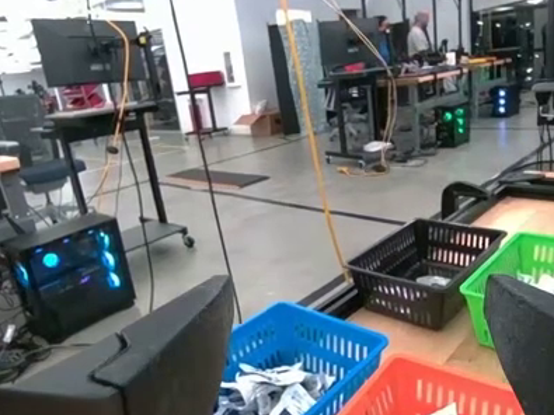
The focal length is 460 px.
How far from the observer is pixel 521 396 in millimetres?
86

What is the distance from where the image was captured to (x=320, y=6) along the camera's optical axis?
469.4cm

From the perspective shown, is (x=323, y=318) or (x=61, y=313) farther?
(x=61, y=313)

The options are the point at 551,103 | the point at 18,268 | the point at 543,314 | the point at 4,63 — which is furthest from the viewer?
the point at 4,63

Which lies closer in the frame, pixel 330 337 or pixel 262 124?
pixel 330 337

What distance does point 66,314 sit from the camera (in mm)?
2024

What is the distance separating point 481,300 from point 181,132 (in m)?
5.442

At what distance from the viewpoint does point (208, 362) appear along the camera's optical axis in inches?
3.52

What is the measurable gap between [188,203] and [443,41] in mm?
2843

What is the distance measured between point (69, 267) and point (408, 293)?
192.7 centimetres

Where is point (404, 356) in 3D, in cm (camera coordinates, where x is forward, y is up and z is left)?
(28.3, -9.5, -8.2)

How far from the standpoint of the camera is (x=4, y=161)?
212.4cm

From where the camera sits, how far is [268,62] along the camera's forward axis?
5.364 m

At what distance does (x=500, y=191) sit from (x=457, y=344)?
15.90 inches

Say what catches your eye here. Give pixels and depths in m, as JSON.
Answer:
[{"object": "blue bin", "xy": [326, 339], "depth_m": 0.343}]

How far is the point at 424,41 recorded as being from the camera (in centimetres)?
407.9

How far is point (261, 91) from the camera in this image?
532.8cm

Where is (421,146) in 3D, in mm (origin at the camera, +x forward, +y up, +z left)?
(4009, 550, -1310)
